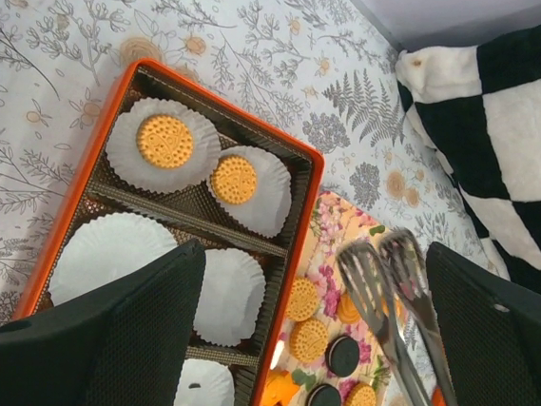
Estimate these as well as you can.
To keep a tool well away from the round tan cookie at (235, 172), on which side of the black cookie at (344, 348) should it wait, left or right in the image?
Right.
Pushing the round tan cookie at (235, 172) away from the black cookie at (344, 348): right or left, camera view?
Left.
